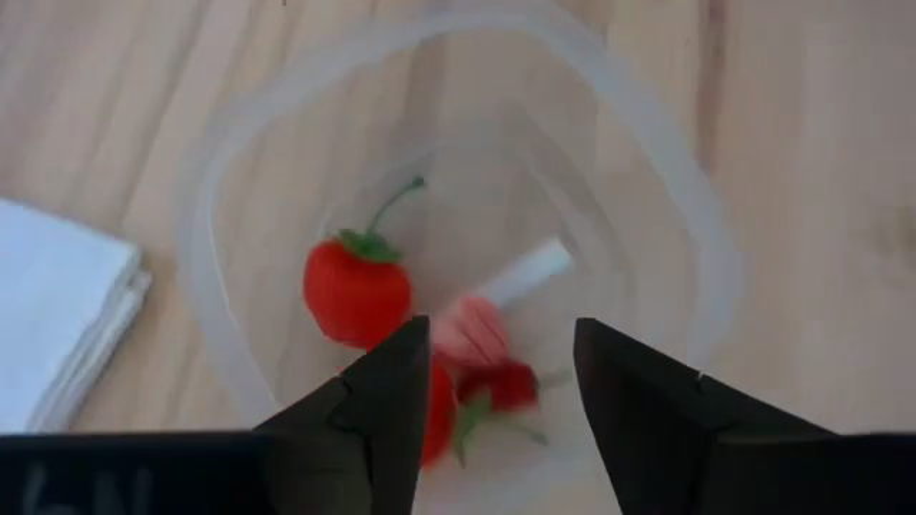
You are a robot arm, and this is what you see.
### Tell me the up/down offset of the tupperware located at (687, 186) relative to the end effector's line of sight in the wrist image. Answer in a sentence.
Jog 1.7 cm up.

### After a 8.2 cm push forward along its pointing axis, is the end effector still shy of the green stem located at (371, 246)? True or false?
false

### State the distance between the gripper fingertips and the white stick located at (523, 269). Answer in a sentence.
That's about 9.0 cm.

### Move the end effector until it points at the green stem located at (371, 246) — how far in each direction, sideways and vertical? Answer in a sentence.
Go 4.3 cm left and 0.3 cm up.

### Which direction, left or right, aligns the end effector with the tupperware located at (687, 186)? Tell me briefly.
Right.

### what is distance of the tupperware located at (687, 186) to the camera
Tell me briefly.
Around 20.5 cm.

